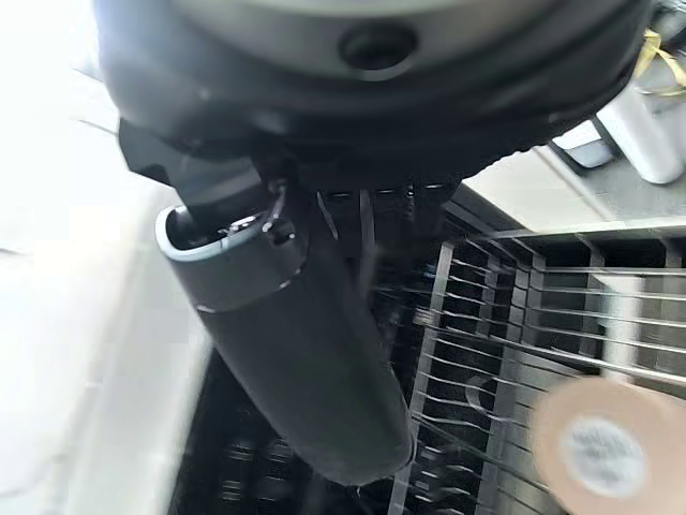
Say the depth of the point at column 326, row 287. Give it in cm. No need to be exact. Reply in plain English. The point at column 326, row 287 sits 7 centimetres from the camera.
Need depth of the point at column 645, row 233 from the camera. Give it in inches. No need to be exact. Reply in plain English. Seen from the camera, the point at column 645, row 233 lies at a depth of 8 inches.
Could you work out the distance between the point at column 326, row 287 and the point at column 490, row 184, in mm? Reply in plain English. A straight line from the point at column 326, row 287 to the point at column 490, row 184 would be 329 millimetres long.
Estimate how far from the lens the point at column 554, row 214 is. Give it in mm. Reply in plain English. The point at column 554, row 214 has a depth from the camera of 398 millimetres.
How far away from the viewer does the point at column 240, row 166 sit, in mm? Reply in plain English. In this image, the depth of the point at column 240, row 166 is roughly 58 millimetres.
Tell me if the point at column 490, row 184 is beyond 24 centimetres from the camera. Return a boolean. True
